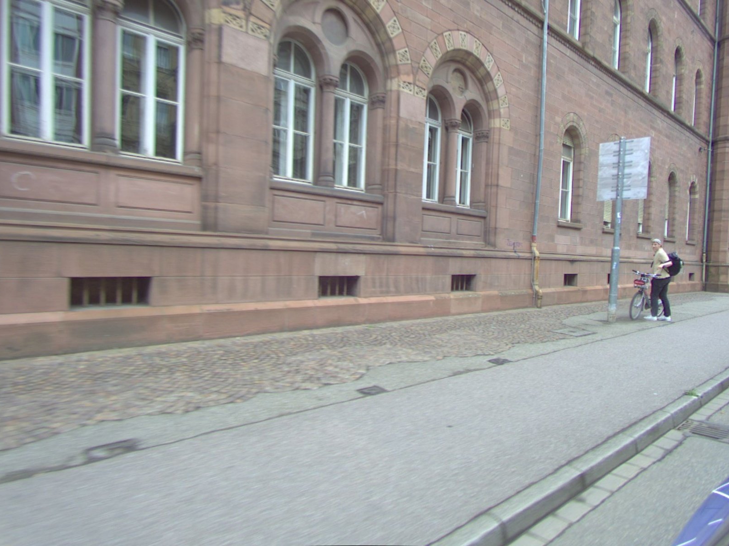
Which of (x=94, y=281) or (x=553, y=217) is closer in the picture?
(x=94, y=281)

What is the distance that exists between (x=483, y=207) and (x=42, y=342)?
9054 millimetres

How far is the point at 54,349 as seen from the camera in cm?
507

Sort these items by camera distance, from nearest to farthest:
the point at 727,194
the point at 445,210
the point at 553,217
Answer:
1. the point at 445,210
2. the point at 553,217
3. the point at 727,194

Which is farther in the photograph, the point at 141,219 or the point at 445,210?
the point at 445,210

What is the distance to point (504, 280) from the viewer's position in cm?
1103

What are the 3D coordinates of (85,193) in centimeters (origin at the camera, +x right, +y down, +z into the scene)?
(-343, -95, 555)

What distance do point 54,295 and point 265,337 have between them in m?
2.58

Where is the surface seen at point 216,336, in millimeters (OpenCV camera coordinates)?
(-2051, 840, 6281)

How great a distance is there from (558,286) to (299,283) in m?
8.55

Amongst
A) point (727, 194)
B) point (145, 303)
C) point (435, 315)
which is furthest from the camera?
point (727, 194)

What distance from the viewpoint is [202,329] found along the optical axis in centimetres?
616

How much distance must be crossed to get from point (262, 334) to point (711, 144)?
83.8ft

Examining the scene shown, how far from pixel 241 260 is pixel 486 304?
6098 millimetres

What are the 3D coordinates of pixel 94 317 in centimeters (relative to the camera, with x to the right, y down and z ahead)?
(-317, 50, 530)

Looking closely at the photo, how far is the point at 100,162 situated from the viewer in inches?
222

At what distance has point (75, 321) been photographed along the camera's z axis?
5180mm

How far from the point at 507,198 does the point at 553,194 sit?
2.31 metres

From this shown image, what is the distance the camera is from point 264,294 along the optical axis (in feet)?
22.4

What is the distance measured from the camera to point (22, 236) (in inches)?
192

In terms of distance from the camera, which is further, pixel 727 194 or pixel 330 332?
pixel 727 194

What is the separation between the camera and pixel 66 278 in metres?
5.54

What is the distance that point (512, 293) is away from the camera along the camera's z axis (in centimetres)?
1113
